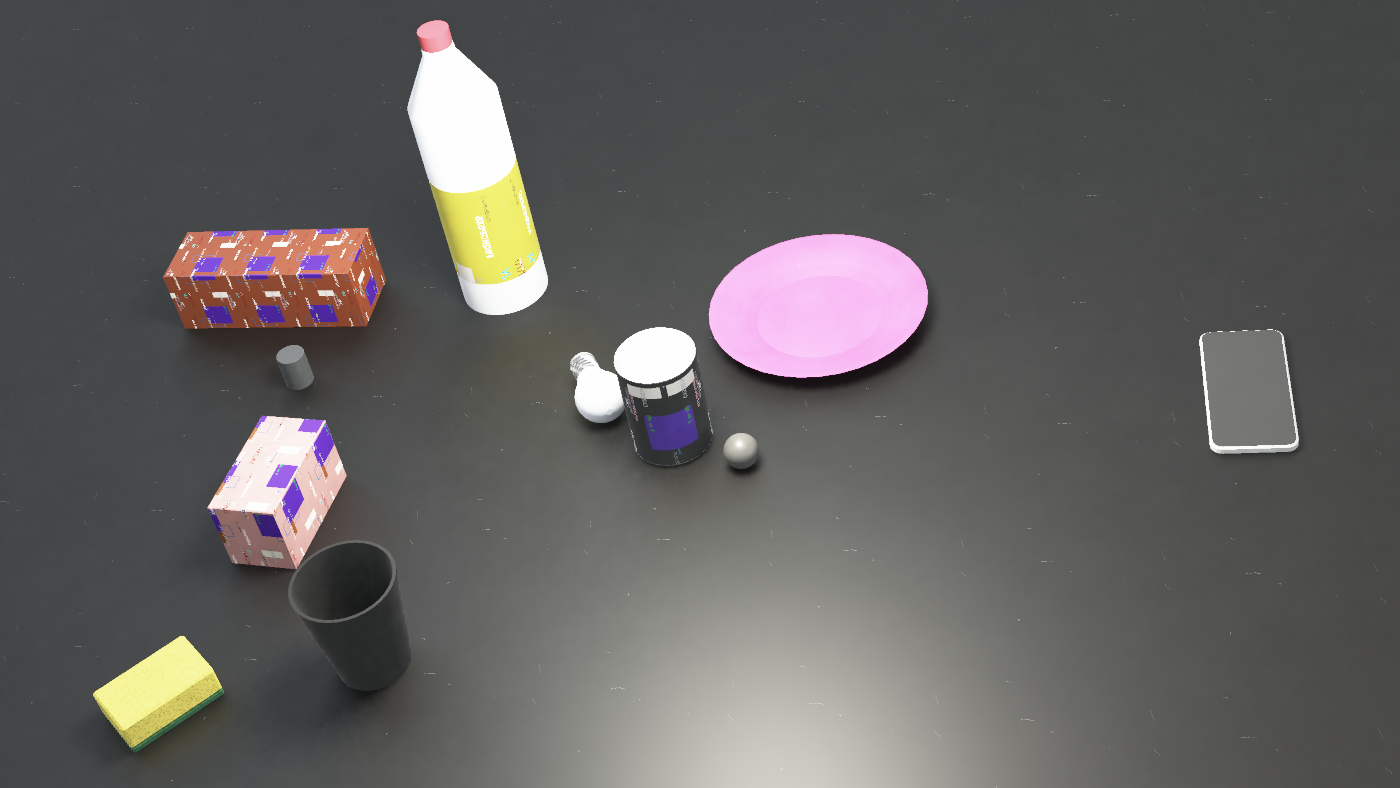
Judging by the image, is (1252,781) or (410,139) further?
(410,139)

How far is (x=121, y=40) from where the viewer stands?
100.43 inches

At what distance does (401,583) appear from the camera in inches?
69.21

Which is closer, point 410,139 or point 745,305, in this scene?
point 745,305

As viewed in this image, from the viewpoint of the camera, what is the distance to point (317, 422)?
71.76 inches

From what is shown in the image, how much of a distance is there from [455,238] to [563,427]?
233mm

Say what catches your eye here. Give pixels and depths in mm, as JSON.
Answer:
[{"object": "cup", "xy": [345, 592], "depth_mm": 1684}, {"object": "bottle", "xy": [474, 178], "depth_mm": 1903}]

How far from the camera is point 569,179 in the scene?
2171mm

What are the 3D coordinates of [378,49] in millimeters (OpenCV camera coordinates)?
(-394, -422, 2436)

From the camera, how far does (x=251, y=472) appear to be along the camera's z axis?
178.6 centimetres

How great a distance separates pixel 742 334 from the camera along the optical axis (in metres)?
1.918

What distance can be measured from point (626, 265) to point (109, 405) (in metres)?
0.541

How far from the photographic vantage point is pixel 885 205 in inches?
80.71

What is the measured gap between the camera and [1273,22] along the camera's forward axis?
2183 mm

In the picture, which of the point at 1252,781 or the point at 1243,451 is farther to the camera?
the point at 1243,451

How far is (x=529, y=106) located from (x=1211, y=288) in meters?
0.827

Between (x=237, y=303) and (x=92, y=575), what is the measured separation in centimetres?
34.7

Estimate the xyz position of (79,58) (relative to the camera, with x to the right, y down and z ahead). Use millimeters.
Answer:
(-790, -427, 2534)
